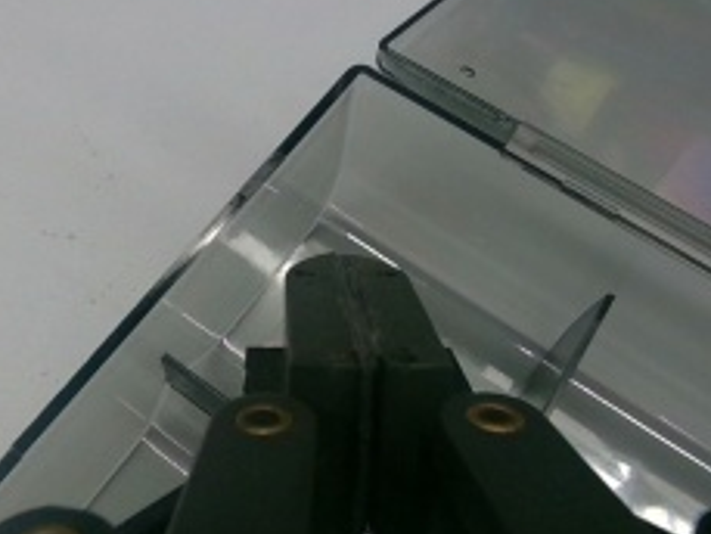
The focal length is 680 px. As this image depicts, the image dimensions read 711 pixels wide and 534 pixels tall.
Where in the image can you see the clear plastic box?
[277,212]

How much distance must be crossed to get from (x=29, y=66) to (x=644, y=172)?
0.541ft

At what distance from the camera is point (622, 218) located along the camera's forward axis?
118 millimetres

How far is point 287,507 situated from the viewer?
0.197 ft

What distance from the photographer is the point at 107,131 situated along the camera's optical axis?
6.63 inches

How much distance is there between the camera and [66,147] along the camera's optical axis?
164 millimetres

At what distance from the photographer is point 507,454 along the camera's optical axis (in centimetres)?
6.7

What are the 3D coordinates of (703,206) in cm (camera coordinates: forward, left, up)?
(18.0, -8.7, 1.5)

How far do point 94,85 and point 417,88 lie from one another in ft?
0.32

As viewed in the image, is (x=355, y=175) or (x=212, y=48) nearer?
(x=355, y=175)

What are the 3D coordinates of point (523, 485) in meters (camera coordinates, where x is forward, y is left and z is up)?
(0.063, -0.015, -0.020)

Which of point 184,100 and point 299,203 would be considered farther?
point 184,100

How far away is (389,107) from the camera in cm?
12.8

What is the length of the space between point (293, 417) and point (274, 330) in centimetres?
7.5

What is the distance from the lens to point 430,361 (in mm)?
80

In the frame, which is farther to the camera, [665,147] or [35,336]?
[665,147]

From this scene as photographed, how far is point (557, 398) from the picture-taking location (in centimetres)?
13.9

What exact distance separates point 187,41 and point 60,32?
0.118 ft
